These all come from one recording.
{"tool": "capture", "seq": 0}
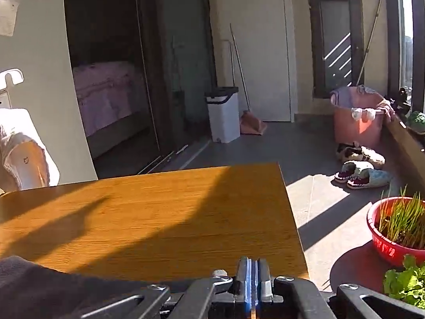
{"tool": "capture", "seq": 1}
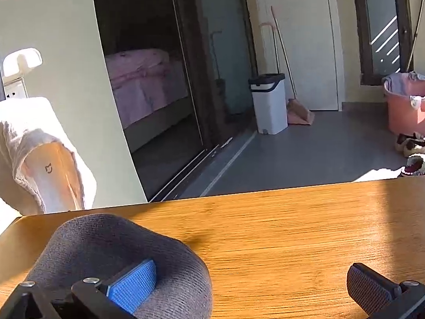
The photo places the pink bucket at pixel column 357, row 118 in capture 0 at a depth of 1.71 m.
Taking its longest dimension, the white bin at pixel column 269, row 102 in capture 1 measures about 0.42 m.
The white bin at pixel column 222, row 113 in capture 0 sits 2.05 m from the camera.
